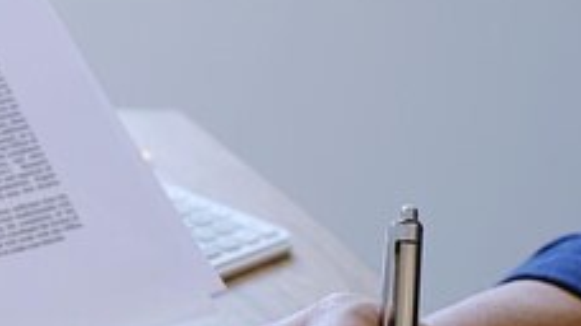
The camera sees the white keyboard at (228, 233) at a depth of 118.0 cm.
